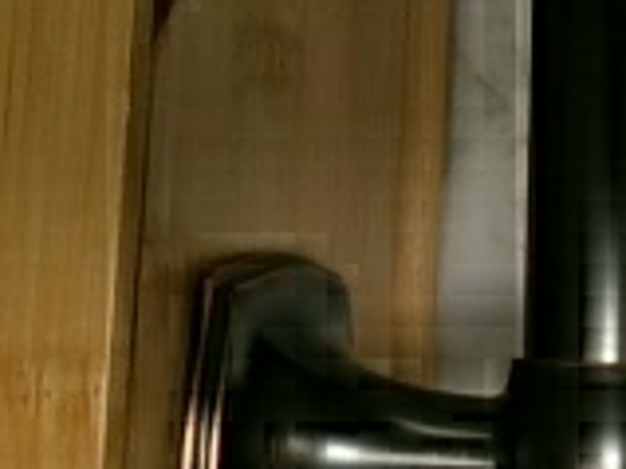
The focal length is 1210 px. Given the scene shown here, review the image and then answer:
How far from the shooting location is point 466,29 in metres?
0.247

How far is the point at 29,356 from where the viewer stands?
135mm

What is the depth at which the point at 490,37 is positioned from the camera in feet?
0.806

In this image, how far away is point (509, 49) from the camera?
0.244m

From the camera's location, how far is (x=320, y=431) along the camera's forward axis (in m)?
0.143

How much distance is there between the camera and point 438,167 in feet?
0.798

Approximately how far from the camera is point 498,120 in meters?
0.244

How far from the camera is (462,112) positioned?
24.7cm

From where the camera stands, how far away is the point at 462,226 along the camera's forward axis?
24.6 centimetres
